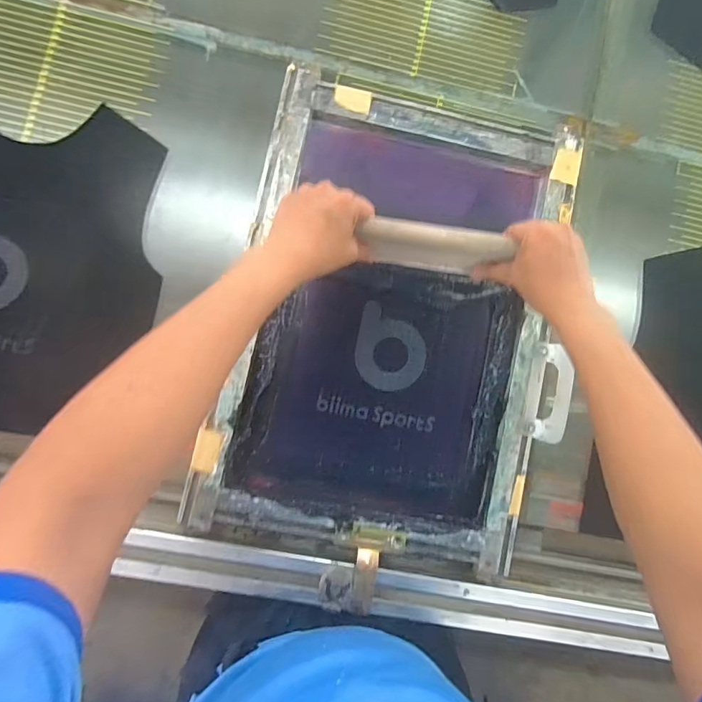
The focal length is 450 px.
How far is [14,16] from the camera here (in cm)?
57.8

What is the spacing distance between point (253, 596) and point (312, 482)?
135 millimetres

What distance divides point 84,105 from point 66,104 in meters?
0.020

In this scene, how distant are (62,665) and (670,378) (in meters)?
0.679

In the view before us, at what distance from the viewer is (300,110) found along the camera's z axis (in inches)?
21.71

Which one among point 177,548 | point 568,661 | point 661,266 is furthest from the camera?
point 568,661

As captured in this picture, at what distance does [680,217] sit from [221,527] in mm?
736

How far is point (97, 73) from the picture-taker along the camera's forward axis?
0.579 m

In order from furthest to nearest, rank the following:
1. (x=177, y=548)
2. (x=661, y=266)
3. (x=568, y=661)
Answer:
(x=568, y=661)
(x=661, y=266)
(x=177, y=548)

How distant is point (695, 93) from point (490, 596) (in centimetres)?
74.6

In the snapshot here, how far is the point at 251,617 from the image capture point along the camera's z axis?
0.536 m

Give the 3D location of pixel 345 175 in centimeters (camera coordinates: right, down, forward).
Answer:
(-0.4, -22.7, 56.4)

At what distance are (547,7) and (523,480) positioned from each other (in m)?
0.661

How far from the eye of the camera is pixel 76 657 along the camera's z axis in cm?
22.8

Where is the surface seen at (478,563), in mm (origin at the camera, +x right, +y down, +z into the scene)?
(159, 257, 551)

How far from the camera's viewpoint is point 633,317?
58.2cm

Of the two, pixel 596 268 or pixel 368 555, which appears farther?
pixel 596 268

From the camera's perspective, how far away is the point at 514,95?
575 millimetres

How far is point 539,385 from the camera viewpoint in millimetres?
543

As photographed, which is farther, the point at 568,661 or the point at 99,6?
the point at 568,661

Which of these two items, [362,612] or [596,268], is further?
[596,268]

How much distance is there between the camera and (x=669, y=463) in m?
0.301

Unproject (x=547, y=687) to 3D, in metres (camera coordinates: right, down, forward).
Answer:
(0.640, 1.072, 1.460)
